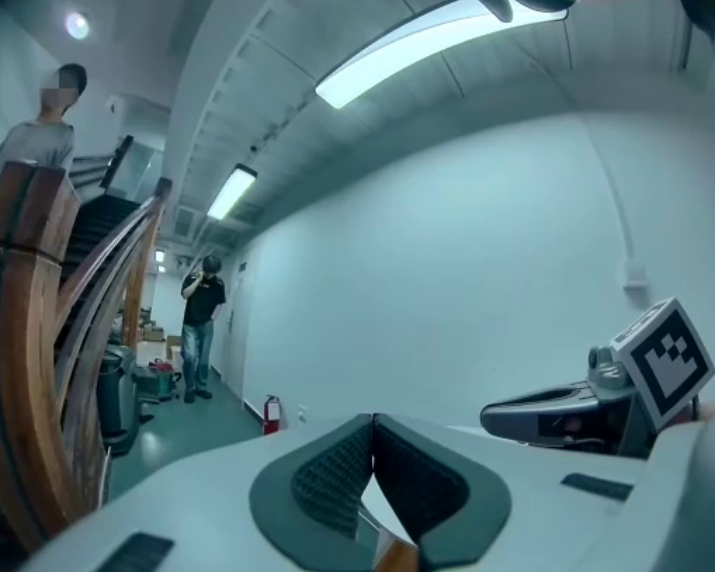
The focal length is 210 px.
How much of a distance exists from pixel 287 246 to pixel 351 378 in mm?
1517

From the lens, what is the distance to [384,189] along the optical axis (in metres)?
1.366

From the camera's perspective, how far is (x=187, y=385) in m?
2.088

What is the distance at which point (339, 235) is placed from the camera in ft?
5.162

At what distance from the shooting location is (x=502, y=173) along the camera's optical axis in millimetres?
848

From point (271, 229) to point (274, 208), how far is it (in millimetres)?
345

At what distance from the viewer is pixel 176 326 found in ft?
13.046

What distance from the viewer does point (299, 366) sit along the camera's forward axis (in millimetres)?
1569

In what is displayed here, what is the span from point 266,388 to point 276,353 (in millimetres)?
418

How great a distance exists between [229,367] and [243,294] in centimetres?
114.0

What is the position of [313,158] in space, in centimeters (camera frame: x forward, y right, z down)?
(198.1, -43.9, -127.8)

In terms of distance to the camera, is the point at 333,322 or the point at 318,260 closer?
the point at 333,322

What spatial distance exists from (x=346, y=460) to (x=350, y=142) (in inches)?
84.77

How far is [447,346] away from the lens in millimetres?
860

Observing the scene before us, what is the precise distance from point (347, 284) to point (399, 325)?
19.03 inches

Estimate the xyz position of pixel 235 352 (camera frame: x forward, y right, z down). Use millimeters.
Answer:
(2719, -1742, 901)

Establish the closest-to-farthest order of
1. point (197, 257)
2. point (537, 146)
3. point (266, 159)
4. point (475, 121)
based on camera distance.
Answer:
1. point (537, 146)
2. point (475, 121)
3. point (266, 159)
4. point (197, 257)

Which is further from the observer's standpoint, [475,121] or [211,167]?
[211,167]

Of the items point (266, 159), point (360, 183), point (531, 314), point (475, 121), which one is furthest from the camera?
point (266, 159)

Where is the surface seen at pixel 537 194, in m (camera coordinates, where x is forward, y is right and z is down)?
(0.722, 0.766, -0.418)

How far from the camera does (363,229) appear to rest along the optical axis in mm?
1410

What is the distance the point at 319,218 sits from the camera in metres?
1.831

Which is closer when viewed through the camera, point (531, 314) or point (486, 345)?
point (531, 314)
